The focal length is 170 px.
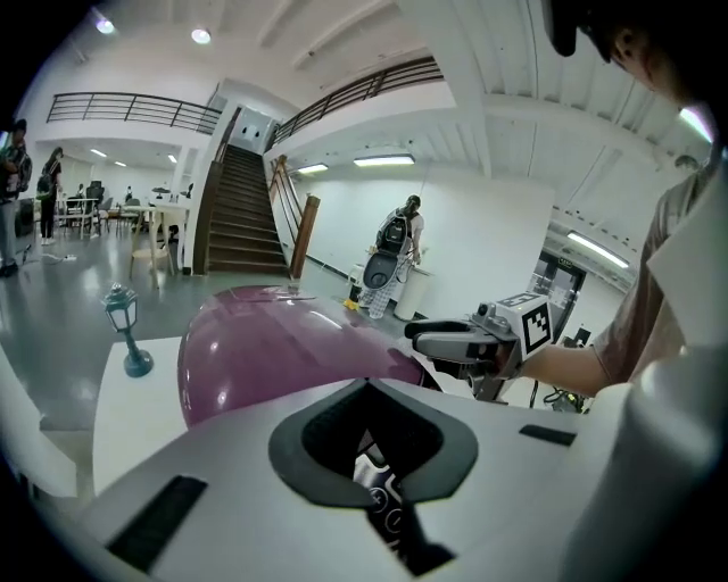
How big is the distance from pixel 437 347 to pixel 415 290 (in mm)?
2294

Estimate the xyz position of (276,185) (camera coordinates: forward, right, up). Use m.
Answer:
(3.199, -1.908, 2.414)

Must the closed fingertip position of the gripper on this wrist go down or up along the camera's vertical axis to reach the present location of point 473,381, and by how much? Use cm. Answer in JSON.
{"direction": "down", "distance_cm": 6.4}

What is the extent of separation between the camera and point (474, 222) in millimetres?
2085

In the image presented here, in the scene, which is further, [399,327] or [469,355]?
[399,327]

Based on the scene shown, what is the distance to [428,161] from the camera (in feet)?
7.83

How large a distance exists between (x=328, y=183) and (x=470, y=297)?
4082 millimetres

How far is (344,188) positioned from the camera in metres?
3.54

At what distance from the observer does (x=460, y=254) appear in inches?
88.78

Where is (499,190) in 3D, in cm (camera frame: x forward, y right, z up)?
(180.7, 190.5, 146.0)

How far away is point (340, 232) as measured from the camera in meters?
3.66

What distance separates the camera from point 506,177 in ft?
5.62

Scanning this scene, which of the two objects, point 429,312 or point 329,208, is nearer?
point 429,312

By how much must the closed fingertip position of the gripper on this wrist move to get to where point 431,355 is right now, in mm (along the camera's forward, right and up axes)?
(59, 64, -11)

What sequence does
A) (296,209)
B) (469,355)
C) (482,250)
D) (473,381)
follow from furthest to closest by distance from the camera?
(296,209) → (482,250) → (473,381) → (469,355)

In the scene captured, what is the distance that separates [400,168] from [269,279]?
2.94 m

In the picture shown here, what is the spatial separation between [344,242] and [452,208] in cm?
222.1

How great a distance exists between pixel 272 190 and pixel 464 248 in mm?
4099

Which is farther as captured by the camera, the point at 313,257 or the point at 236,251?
the point at 313,257

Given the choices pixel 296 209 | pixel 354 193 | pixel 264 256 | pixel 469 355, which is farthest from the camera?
pixel 354 193

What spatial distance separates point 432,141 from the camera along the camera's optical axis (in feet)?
6.11

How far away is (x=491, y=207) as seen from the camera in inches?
75.34

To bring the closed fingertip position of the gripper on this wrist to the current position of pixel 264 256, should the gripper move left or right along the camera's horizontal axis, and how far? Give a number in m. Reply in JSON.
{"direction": "left", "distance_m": 1.572}

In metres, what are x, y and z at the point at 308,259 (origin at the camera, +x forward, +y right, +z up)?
(4.264, -1.402, 0.901)

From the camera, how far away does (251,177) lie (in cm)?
316.4

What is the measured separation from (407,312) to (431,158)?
101.93 inches

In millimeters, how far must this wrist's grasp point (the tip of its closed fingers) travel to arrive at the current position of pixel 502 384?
209
